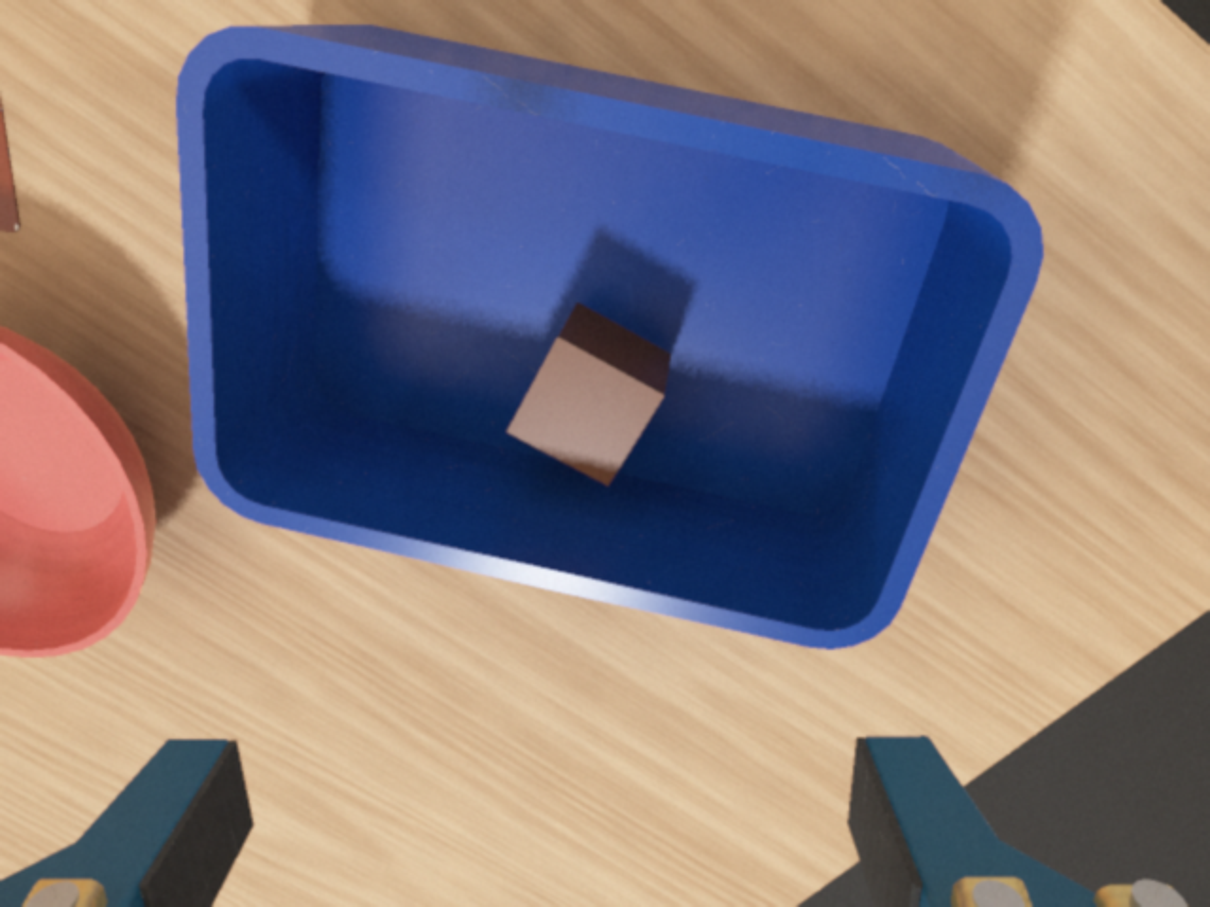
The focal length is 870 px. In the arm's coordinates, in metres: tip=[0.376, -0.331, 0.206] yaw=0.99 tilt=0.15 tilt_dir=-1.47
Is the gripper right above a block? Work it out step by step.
Block: pixel (592, 393)
Going straight down, the gripper lands at: (639, 404)
Offset right in the picture: about -0.012 m
Offset up in the picture: about 0.003 m
Picture right, in the arm's axes = (cos(yaw), sin(yaw)) = (cos(0.99), sin(0.99)) = (0.549, 0.836)
Picture up, in the arm's axes = (-sin(yaw), cos(yaw)) = (-0.836, 0.549)
Move = offset right * picture right + offset up * picture up = -0.012 * (0.549, 0.836) + 0.003 * (-0.836, 0.549) = (-0.009, -0.008) m
Target = tip + move = (0.376, -0.331) + (-0.009, -0.008) = (0.367, -0.339) m
Length of the move = sqrt((-0.009)^2 + (-0.008)^2) = 0.012 m
Lined up (within 0.02 m)? 0.012 < 0.02, so yes
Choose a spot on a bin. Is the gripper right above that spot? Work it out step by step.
Bin: pixel (477, 252)
Going straight down, the gripper lands at: (639, 404)
Offset right in the picture: about -0.048 m
Offset up in the picture: about 0.032 m
Picture right, in the arm's axes = (cos(yaw), sin(yaw)) = (cos(0.99), sin(0.99)) = (0.549, 0.836)
Picture up, in the arm's axes = (-sin(yaw), cos(yaw)) = (-0.836, 0.549)
Move = offset right * picture right + offset up * picture up = -0.048 * (0.549, 0.836) + 0.032 * (-0.836, 0.549) = (-0.053, -0.023) m
Target = tip + move = (0.376, -0.331) + (-0.053, -0.023) = (0.323, -0.354) m
Length of the move = sqrt((-0.053)^2 + (-0.023)^2) = 0.058 m
Lined up (within 0.02 m)? 0.058 >= 0.02, so no
